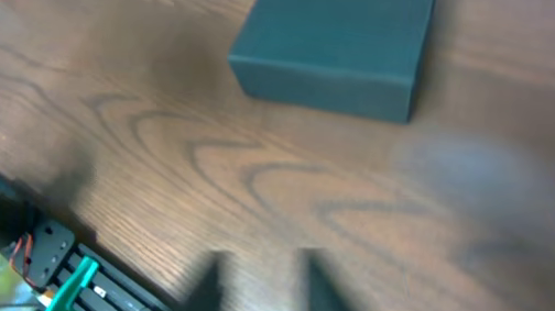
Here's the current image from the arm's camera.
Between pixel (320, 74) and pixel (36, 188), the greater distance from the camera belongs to pixel (36, 188).
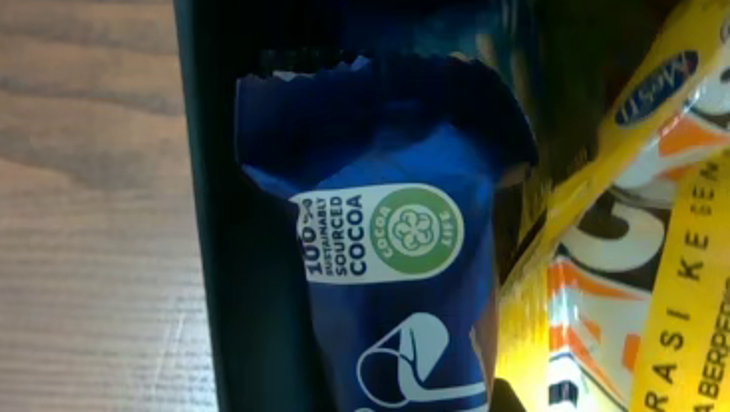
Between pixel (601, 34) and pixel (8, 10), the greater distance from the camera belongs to pixel (8, 10).
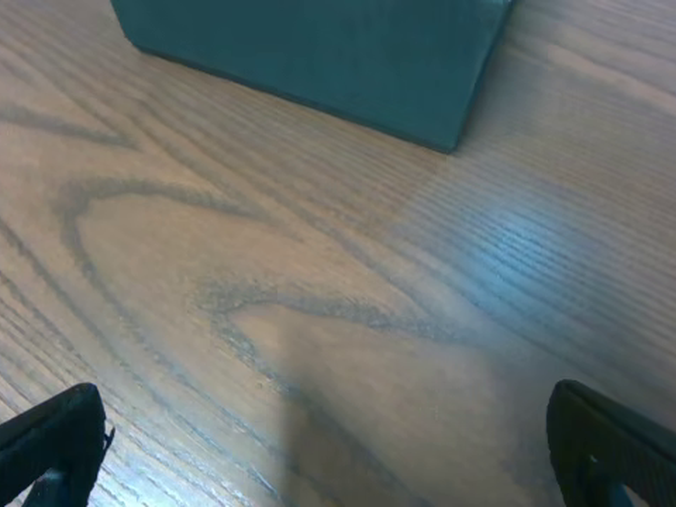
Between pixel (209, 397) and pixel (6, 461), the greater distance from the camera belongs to pixel (209, 397).
